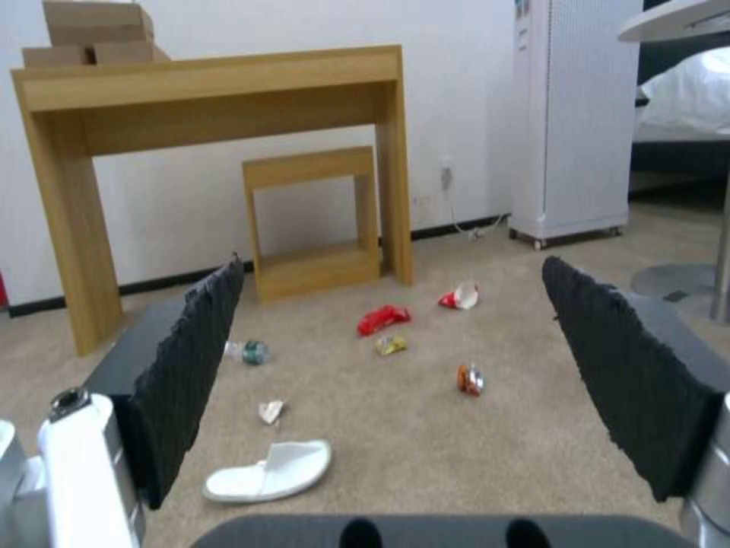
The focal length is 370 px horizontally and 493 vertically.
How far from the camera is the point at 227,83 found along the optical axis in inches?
54.02

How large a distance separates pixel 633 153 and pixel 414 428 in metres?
2.633

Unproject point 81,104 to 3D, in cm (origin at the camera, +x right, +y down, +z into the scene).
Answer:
(-99.1, -44.2, 125.9)

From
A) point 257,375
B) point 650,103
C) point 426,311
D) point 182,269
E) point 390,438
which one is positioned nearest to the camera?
point 390,438

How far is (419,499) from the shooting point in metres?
0.707

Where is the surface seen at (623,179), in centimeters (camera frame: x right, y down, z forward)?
(137.5, -37.3, 190.3)

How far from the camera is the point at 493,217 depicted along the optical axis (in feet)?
8.000

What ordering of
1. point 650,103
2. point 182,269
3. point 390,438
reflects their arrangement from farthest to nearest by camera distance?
point 650,103
point 182,269
point 390,438

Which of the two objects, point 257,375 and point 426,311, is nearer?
point 257,375

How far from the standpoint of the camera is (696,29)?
1271 mm

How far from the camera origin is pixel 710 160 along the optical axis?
7.724ft

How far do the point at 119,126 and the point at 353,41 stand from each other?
1226 mm

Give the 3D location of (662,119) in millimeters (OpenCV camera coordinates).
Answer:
(1903, -733, 2288)

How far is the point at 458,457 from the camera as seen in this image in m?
0.787

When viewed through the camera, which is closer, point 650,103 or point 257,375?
point 257,375

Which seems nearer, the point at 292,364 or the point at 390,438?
the point at 390,438

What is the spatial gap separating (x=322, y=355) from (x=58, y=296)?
1602mm

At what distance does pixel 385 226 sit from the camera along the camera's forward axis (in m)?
1.852

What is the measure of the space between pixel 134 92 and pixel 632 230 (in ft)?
8.217

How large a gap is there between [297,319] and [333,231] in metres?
0.775

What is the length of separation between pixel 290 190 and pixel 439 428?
59.09 inches

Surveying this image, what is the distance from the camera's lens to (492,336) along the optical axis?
1.215 m

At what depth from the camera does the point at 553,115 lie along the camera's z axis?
1.768 metres
